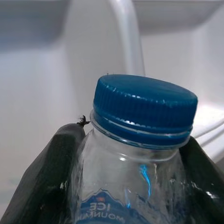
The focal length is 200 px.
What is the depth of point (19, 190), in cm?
6.3
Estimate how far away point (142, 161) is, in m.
0.064
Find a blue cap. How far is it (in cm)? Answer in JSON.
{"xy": [143, 106], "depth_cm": 5.8}
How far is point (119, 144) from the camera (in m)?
0.063
